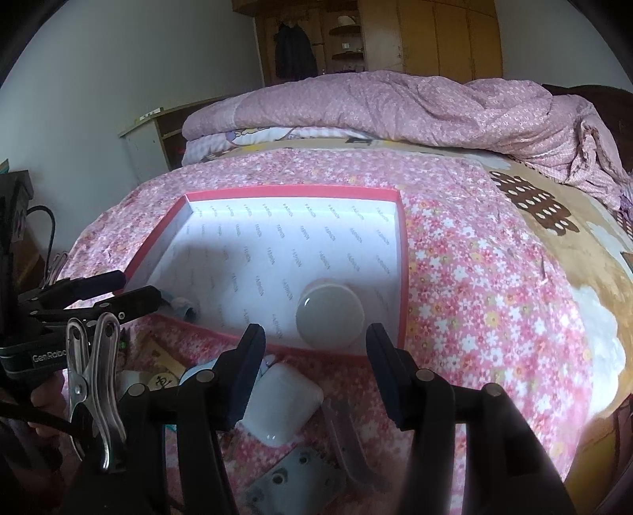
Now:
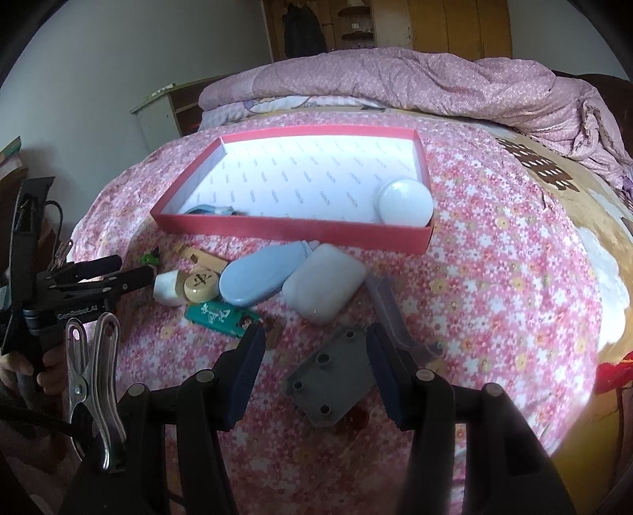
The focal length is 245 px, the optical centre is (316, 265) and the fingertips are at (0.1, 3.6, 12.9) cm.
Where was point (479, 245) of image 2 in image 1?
[461, 350]
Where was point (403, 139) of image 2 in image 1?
[384, 201]
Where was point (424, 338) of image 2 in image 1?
[381, 462]
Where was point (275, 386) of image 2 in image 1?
[238, 490]
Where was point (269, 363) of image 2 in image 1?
[231, 472]
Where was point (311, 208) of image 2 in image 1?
[271, 303]
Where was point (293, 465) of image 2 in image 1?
out of view
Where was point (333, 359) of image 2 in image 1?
[288, 480]
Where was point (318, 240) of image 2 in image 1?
[275, 354]
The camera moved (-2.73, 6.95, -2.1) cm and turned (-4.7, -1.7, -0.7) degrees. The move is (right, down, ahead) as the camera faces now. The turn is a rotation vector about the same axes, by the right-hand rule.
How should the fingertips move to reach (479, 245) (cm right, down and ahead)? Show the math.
In image 1: (461, 350)
Lens distortion: too large to triangulate
Estimated depth ≈ 17.4 cm
Right of the camera ≈ 13.9 cm
Down from the camera ≈ -1.7 cm
From the fingertips = (right, down, depth) − fingertips = (13.9, -1.7, 17.4) − (0.1, 3.6, 12.9) = (13.8, -5.3, 4.5) cm
Is that point where the fingertips would close? no
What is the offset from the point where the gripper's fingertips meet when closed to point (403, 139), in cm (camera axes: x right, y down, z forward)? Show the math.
In image 1: (384, 201)
Lens distortion: too large to triangulate
Estimated depth ≈ 26.1 cm
Right of the camera ≈ 10.8 cm
Down from the camera ≈ -15.7 cm
From the fingertips = (right, down, depth) − fingertips = (10.8, -15.7, 26.1) − (0.1, 3.6, 12.9) = (10.7, -19.3, 13.2) cm
Is that point where the fingertips would close? no
